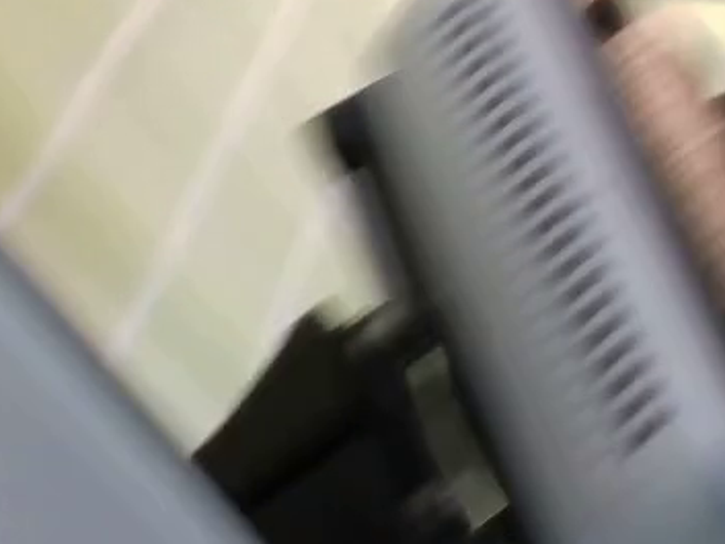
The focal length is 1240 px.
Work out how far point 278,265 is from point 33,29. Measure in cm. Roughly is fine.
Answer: around 12 centimeters
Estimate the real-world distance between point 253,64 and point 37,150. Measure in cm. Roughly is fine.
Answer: around 14 centimeters
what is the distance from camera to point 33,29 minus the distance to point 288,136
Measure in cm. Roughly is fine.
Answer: around -9 centimeters
